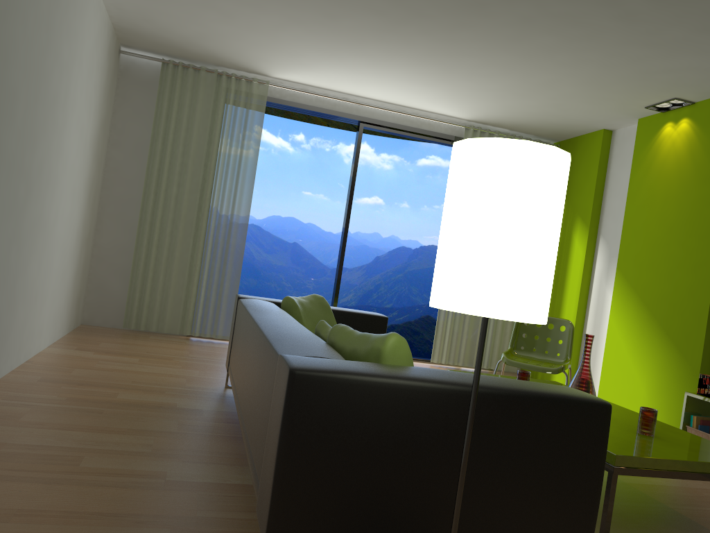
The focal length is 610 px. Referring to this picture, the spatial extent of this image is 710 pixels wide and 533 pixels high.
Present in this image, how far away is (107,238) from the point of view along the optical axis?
19.2 feet

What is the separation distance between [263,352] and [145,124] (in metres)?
4.36

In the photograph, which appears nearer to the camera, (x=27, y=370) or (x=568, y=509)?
(x=568, y=509)

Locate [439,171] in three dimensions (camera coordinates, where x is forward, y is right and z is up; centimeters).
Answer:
(1265, 175, 195)

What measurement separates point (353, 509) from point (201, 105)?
498 cm

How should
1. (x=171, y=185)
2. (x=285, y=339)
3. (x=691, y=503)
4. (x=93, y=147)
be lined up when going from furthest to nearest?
(x=171, y=185) > (x=93, y=147) > (x=691, y=503) > (x=285, y=339)

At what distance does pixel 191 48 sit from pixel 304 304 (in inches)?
119

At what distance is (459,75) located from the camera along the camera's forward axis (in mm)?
5179

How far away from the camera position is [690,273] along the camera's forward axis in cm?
477

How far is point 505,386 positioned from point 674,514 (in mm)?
1654

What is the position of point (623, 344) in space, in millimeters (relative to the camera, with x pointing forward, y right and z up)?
(5383, 2352, -683)

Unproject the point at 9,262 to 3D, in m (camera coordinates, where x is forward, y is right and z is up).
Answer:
(3.32, -1.87, 0.02)

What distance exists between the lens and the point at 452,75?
5.19m

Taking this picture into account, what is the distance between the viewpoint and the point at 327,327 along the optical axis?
2.63 meters

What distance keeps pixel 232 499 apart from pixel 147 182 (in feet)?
13.8

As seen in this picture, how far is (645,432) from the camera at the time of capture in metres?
2.82

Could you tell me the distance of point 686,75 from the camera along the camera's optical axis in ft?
14.6

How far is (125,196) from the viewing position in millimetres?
5879

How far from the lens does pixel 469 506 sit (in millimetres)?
1757

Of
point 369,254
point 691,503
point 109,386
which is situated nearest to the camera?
point 691,503

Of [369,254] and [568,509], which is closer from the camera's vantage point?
[568,509]

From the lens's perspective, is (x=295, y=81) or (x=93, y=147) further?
(x=295, y=81)

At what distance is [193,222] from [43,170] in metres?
2.20
